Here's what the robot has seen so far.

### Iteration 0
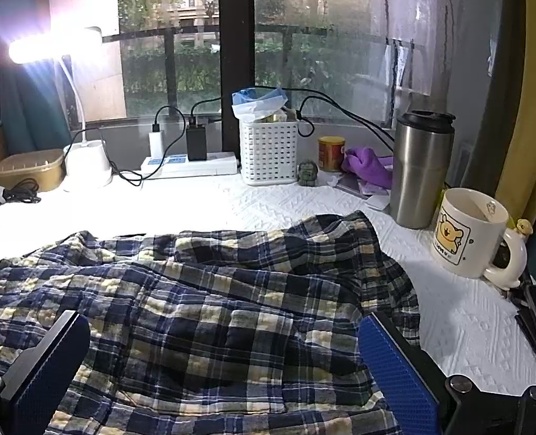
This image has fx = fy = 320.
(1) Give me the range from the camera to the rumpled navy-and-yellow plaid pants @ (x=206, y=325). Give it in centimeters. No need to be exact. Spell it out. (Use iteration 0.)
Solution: Twenty-five centimetres
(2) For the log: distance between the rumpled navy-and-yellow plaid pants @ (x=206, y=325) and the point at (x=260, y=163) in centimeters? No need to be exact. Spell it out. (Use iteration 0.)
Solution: Thirty-six centimetres

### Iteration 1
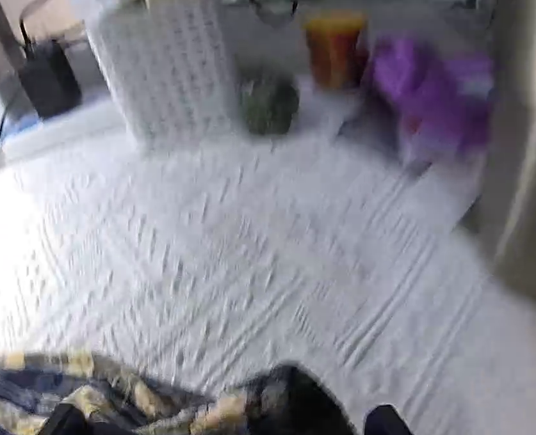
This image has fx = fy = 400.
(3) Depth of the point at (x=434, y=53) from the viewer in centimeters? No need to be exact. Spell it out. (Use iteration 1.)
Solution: Twenty centimetres
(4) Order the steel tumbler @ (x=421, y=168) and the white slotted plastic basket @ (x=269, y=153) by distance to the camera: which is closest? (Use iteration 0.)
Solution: The steel tumbler
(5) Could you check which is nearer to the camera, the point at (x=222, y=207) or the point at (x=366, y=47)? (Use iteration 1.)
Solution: The point at (x=222, y=207)
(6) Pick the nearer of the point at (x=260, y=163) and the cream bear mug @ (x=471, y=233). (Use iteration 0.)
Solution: The cream bear mug @ (x=471, y=233)
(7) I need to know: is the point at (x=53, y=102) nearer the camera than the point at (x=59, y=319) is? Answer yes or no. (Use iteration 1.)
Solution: No
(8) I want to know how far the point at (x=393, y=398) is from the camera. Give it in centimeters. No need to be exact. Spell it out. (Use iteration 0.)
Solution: Eight centimetres
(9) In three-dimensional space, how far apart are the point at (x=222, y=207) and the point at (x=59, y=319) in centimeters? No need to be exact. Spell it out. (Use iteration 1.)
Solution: Eleven centimetres
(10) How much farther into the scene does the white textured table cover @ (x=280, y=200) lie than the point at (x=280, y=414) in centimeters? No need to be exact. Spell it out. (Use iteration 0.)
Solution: Thirty-five centimetres
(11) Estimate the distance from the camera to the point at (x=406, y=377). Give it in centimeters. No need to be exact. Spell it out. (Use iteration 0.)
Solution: Eight centimetres
